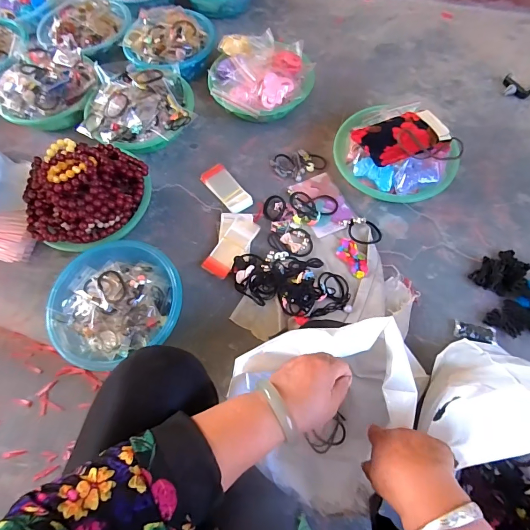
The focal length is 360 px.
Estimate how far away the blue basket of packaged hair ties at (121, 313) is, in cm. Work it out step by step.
Endpoints: (45, 306), (181, 306)
Actual span ~ 24.2 cm
Apparent span = 181 - 45 = 136 px
Distance = focal length * actual span / apparent span = 360 * 24.2 / 136 = 64.1 cm
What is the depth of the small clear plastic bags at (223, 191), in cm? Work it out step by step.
Endpoints: (208, 169), (245, 209)
Actual span ~ 11.7 cm
Apparent span = sqrt((245 - 208)**2 + (209 - 169)**2) = 54 px
Distance = focal length * actual span / apparent span = 360 * 11.7 / 54 = 78.0 cm
